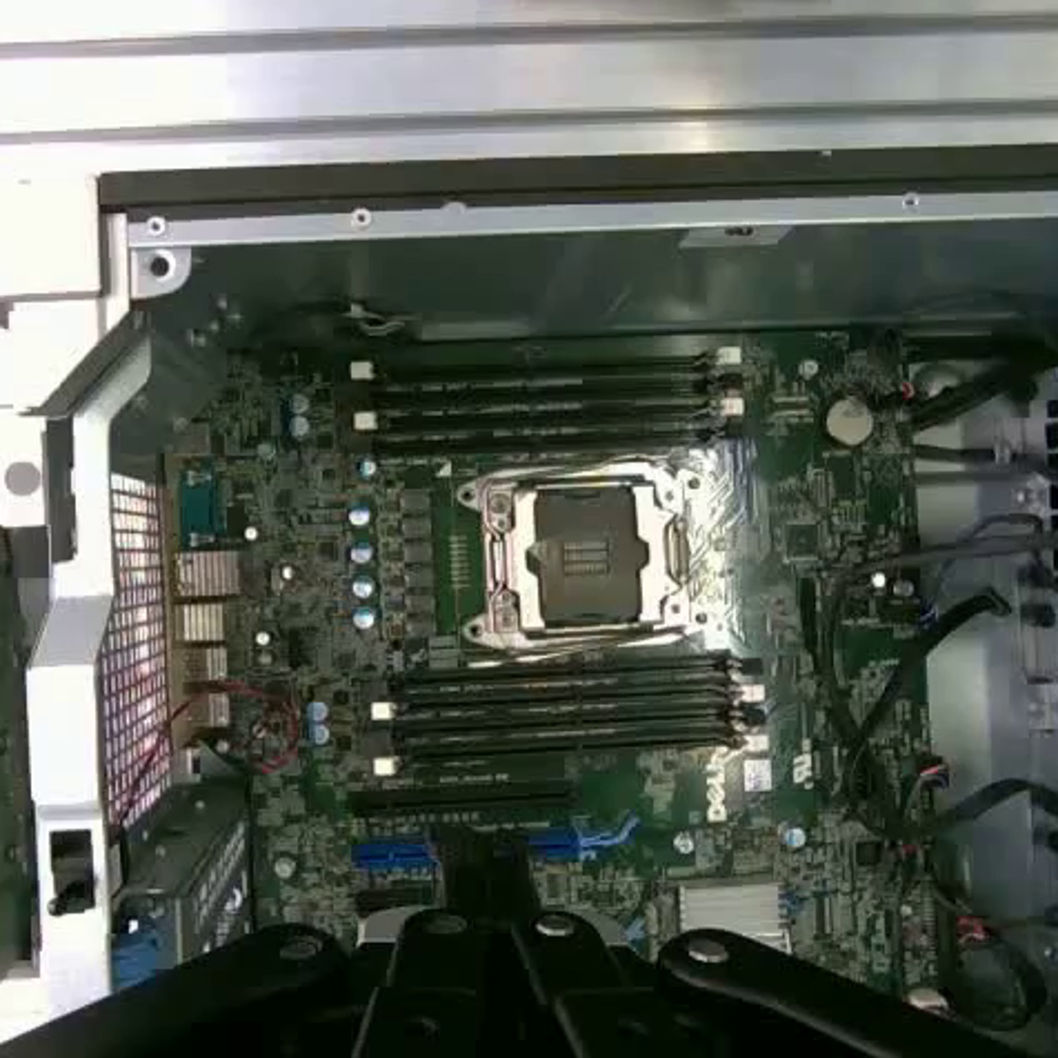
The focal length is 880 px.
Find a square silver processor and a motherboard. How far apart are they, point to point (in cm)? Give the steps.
Square silver processor: at (585, 545), depth ≈ 35.9 cm
Motherboard: at (496, 585), depth ≈ 35.7 cm
Gap across the image ≈ 4.0 cm
Depth gap = 35.9 - 35.7 = 0.2 cm
Total distance = sqrt(gap across the image^2 + depth gap^2) = sqrt(4.0^2 + 0.2^2) = 4.0 cm
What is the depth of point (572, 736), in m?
0.359
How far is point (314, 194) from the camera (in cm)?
21.3
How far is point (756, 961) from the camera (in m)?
0.097
